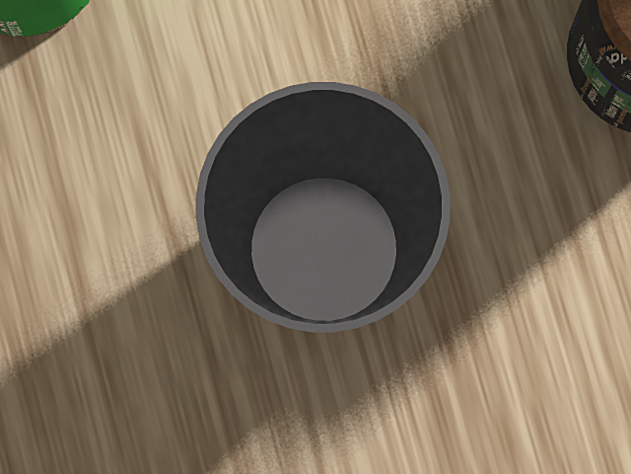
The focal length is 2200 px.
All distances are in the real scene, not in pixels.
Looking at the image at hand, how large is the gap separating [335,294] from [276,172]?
5.5 cm

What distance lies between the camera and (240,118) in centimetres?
78.2

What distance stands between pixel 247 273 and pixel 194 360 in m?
0.05

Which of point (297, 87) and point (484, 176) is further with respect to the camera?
point (484, 176)

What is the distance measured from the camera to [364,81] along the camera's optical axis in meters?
0.88

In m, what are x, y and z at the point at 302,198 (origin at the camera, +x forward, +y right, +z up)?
(0.869, -0.005, 0.015)

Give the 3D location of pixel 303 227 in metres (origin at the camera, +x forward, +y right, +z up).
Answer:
(0.867, -0.005, 0.004)

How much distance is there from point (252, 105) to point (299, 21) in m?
0.11

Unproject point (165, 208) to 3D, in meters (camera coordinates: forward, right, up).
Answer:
(0.873, -0.060, 0.011)

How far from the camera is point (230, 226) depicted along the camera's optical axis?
0.82 meters

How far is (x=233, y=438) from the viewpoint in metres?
0.86

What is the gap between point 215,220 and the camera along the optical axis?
0.80m

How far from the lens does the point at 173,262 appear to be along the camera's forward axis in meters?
0.87

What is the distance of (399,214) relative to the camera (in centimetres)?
84.9

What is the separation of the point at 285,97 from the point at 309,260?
10.0cm

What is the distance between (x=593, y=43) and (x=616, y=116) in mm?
53

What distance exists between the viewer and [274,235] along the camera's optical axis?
86.6 centimetres

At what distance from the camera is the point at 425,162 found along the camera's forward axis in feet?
2.58

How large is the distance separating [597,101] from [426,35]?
7.7cm

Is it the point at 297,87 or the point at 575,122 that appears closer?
the point at 297,87

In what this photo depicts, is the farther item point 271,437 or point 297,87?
point 271,437
